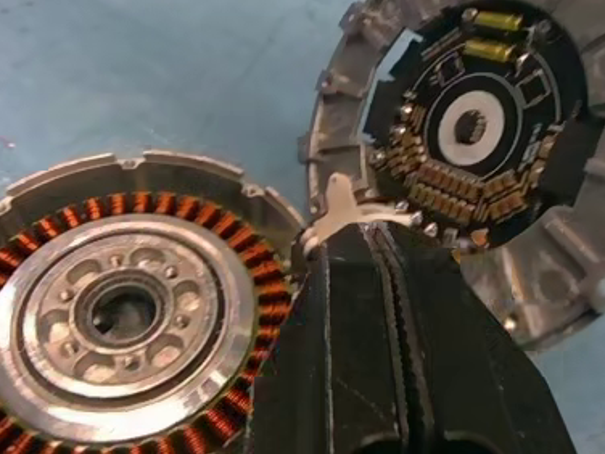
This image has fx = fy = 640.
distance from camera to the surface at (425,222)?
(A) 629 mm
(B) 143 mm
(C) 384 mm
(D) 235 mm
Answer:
(B)
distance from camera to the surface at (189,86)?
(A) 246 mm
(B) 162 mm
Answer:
(A)
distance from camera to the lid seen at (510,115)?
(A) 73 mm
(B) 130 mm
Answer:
(B)
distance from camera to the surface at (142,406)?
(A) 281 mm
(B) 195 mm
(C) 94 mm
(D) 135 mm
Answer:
(D)
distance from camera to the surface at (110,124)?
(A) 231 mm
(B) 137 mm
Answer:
(A)
